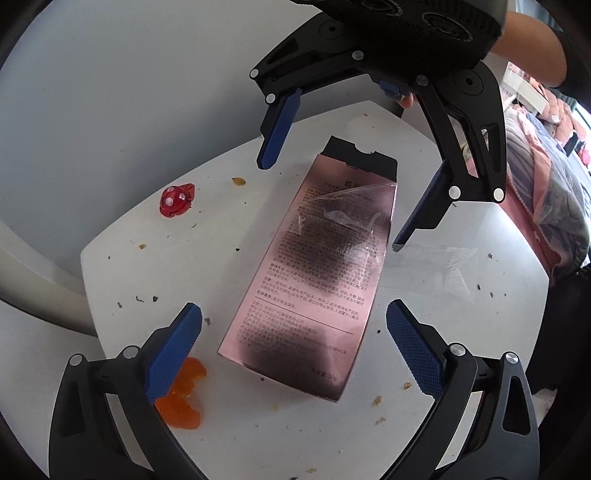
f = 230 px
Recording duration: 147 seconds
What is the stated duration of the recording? 147 seconds
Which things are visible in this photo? A pink box, a small red item, orange pieces and scattered crumbs on a white surface, black grippers with blue pads, a person's arm, and bedding are visible.
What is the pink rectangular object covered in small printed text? Box
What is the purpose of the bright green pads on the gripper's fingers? The pads are blue, not green.
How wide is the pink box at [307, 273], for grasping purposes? 5.8 centimeters
